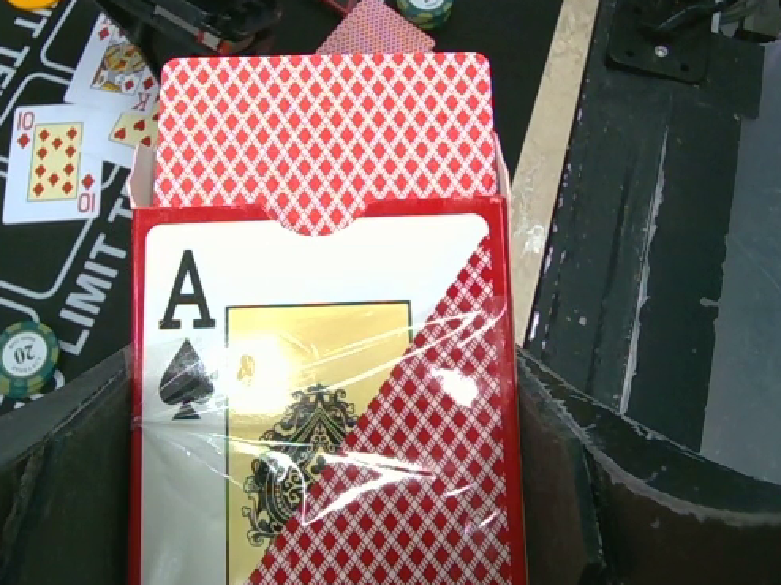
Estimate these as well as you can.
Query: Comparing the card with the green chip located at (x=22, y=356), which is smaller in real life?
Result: The green chip.
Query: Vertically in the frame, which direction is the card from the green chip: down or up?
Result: Up.
